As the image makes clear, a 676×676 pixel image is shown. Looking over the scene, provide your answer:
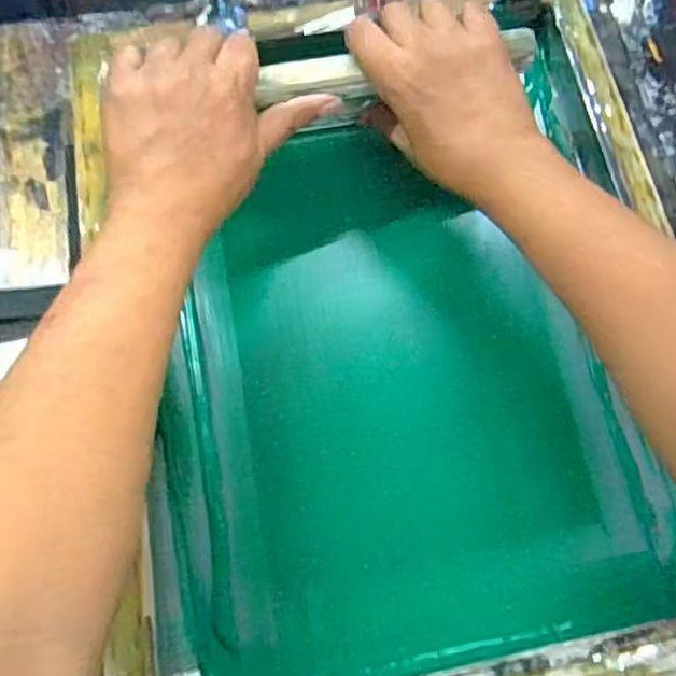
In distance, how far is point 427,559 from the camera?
1.529 ft

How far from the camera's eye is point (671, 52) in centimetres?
56.8

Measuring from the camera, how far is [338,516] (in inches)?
18.76

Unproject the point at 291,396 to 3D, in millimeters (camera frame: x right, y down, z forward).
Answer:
(-31, 39, 498)

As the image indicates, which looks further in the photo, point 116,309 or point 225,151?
point 225,151

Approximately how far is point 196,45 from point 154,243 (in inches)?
5.20

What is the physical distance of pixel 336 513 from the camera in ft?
1.564

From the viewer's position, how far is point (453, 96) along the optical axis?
0.403 meters

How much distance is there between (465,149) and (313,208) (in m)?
0.168

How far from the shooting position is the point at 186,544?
461 millimetres

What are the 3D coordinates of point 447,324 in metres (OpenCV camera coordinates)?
(0.081, -0.011, 0.511)

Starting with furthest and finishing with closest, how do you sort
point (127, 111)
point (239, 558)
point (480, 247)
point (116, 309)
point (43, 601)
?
point (480, 247), point (239, 558), point (127, 111), point (116, 309), point (43, 601)

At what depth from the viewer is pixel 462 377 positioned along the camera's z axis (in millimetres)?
497

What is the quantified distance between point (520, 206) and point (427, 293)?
0.144 m

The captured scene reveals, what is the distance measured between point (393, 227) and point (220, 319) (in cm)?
14.8

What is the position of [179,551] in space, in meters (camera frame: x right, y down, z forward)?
(-0.096, 0.130, 0.459)

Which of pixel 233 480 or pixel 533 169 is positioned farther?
pixel 233 480

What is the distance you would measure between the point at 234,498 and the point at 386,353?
143 millimetres

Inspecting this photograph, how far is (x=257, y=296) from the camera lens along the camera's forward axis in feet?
1.694

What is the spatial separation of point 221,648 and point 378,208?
0.316 meters

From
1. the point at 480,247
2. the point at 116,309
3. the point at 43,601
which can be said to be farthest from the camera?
the point at 480,247

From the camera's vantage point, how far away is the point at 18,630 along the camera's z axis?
27.8 cm
